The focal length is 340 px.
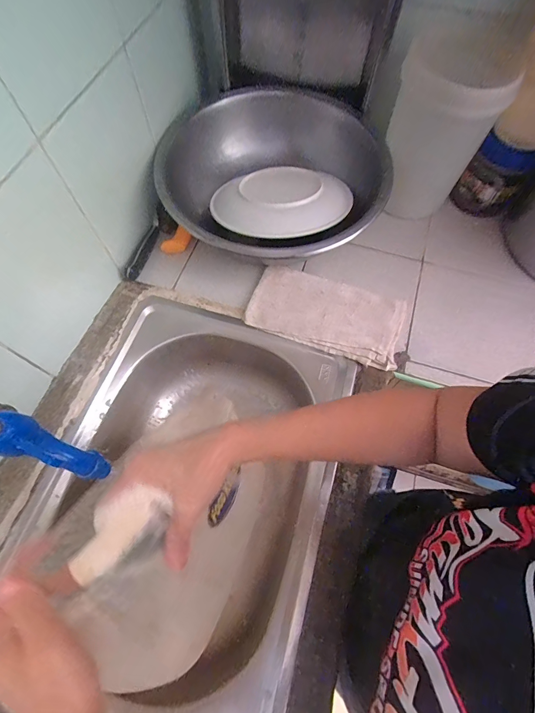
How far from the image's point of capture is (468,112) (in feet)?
1.531

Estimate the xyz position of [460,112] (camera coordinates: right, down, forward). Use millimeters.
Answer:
(261, -329, 463)

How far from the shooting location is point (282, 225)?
1.717 ft

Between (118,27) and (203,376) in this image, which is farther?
(203,376)

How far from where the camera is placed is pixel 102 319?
1.805 feet

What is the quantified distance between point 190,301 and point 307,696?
0.530 metres

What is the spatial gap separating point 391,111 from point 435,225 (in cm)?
20.6

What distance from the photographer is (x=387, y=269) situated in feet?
1.955

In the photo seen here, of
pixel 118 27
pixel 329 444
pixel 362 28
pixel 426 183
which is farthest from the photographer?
pixel 426 183

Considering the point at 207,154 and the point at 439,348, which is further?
the point at 207,154

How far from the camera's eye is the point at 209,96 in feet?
2.073

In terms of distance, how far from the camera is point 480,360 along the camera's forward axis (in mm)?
533

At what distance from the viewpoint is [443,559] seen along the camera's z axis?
0.763 feet

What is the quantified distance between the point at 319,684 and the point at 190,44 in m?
0.929

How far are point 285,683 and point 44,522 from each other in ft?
1.122

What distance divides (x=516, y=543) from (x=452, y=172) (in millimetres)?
707

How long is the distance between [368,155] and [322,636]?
26.83 inches

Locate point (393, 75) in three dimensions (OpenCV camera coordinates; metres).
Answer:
(0.192, -0.430, 0.523)

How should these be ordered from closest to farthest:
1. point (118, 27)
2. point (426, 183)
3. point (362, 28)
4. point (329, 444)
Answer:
point (329, 444)
point (118, 27)
point (362, 28)
point (426, 183)

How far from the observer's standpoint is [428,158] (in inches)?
25.39

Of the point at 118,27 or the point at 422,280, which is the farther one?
the point at 422,280

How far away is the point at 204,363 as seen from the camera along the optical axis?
2.082 feet

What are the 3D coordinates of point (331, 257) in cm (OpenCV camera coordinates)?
(10.9, -16.9, 58.6)
